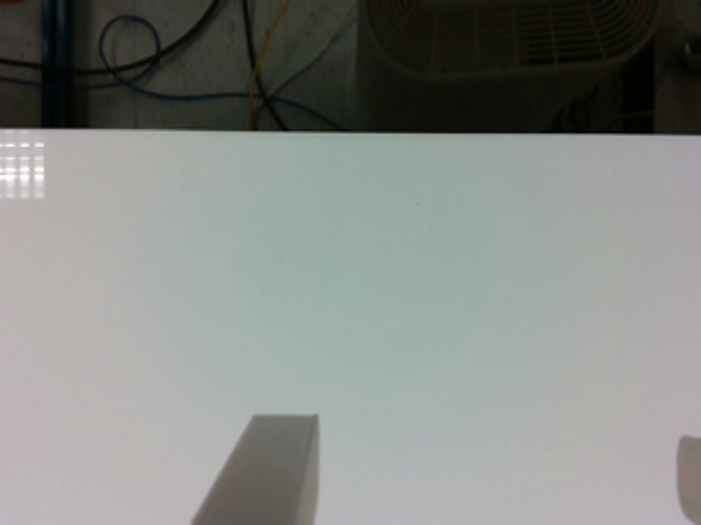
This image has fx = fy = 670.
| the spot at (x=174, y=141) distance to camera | 14.9 in |
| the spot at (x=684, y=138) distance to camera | 15.0 in |
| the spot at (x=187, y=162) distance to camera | 14.9 in |
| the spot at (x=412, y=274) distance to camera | 15.0 in |
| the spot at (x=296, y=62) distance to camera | 52.5 in |
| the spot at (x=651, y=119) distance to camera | 52.9 in |
